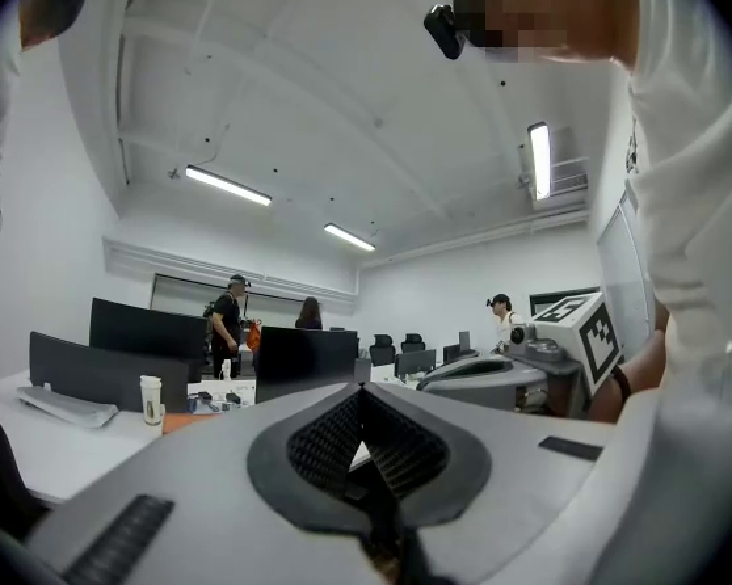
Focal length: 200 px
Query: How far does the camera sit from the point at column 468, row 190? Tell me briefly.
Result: Close to 9.4 ft.
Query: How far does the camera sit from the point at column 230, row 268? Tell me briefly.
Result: Close to 9.8 ft.
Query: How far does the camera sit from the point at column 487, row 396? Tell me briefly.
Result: Close to 0.5 ft.
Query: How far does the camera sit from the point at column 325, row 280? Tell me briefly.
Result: Close to 15.1 ft.
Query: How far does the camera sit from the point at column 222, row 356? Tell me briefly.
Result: Close to 6.5 ft.
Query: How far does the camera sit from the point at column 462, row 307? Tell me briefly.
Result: Close to 11.1 ft.
